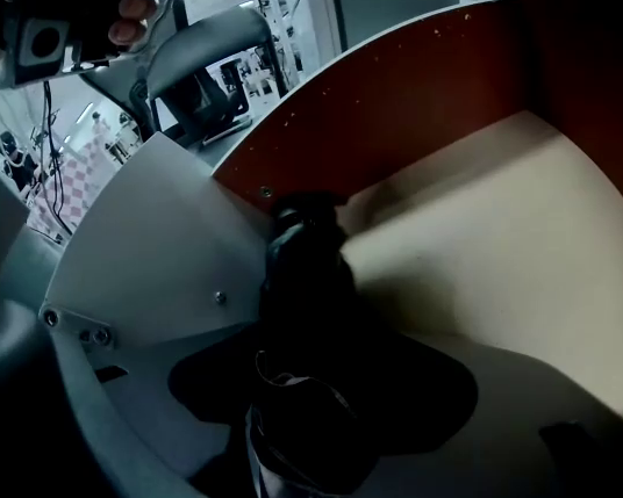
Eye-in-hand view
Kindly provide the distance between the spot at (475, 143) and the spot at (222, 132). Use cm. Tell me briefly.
The spot at (222, 132) lies at a distance from the spot at (475, 143) of about 57.5 centimeters.
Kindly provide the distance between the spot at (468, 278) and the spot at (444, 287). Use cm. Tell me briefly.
The spot at (444, 287) lies at a distance from the spot at (468, 278) of about 1.5 centimeters.
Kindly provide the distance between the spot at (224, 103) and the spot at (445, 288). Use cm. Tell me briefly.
The spot at (445, 288) lies at a distance from the spot at (224, 103) of about 87.4 centimeters.
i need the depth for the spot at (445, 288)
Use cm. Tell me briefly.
The depth of the spot at (445, 288) is 8.1 centimeters.
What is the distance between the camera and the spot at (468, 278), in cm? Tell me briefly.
The depth of the spot at (468, 278) is 7.4 centimeters.
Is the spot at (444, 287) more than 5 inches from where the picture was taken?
No.
